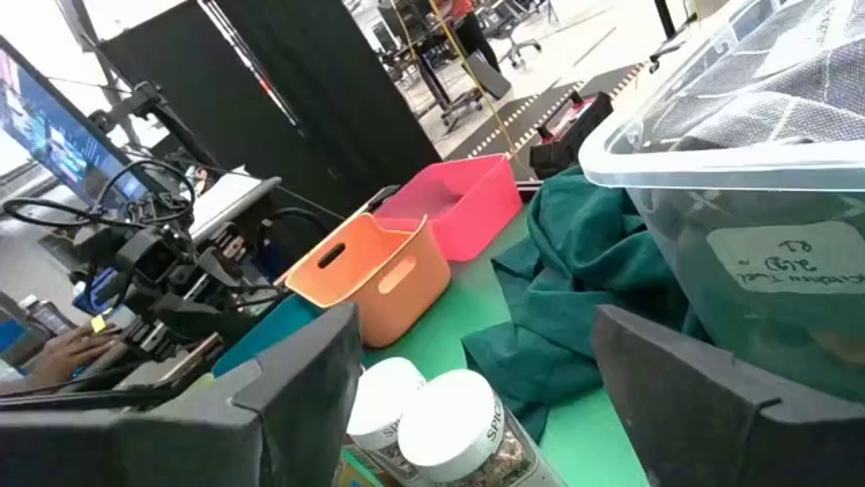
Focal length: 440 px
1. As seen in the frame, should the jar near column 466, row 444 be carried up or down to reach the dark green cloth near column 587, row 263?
up
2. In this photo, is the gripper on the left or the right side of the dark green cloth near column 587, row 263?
left
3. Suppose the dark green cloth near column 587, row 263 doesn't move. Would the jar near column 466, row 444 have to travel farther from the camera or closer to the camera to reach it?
farther
